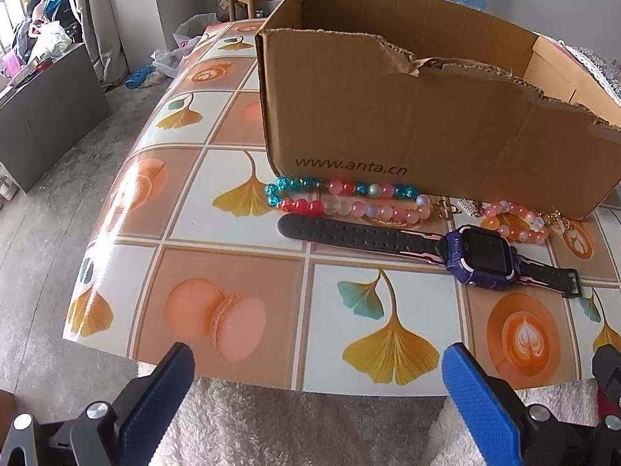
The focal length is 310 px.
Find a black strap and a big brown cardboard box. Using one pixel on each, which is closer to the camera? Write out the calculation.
Black strap: pixel (424, 245), depth ≈ 18.5 cm
Big brown cardboard box: pixel (438, 96), depth ≈ 13.7 cm
Depths: 13.7 < 18.5
Answer: big brown cardboard box
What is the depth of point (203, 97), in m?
0.272
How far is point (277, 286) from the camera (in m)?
0.172
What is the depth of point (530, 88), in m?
0.117
